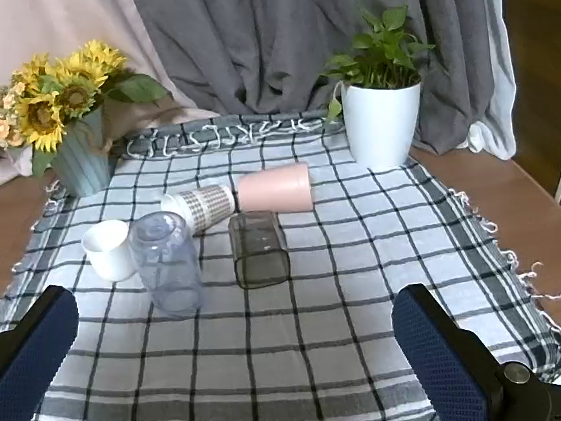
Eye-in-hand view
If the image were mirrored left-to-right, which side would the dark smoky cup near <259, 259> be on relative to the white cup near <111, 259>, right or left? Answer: left
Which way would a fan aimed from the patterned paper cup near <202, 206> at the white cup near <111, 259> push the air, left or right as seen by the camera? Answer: left
